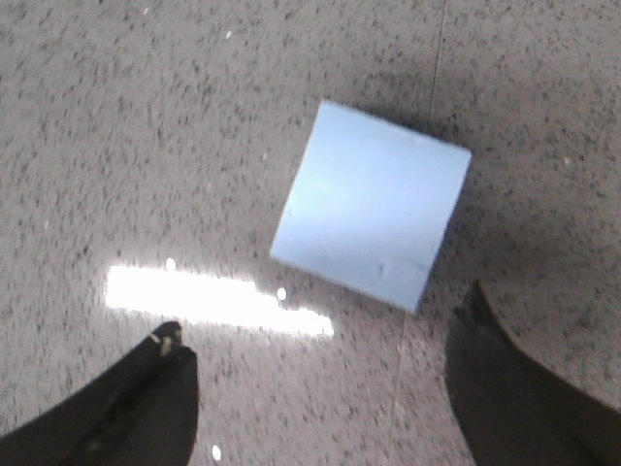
fingertips to the pale blue foam cube at (x=374, y=194), forward component along the approach axis only? Measure in cm. Leave out the unit. -> 7.4
For a straight-on approach to the pale blue foam cube at (x=374, y=194), what lateral and vertical repositioning does the gripper need first? Measure in cm. -> right 2.1 / up 1.7
